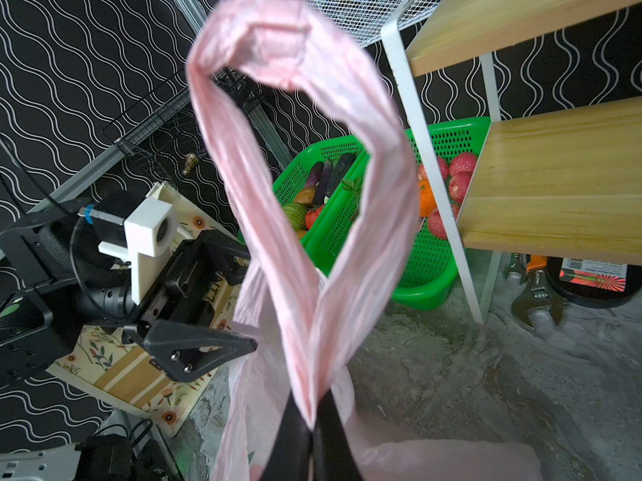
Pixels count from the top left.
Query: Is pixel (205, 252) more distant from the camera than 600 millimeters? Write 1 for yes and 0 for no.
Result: 0
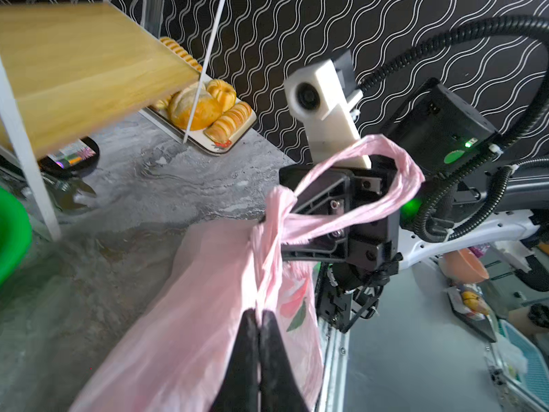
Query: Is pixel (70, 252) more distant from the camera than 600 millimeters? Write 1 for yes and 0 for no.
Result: 0
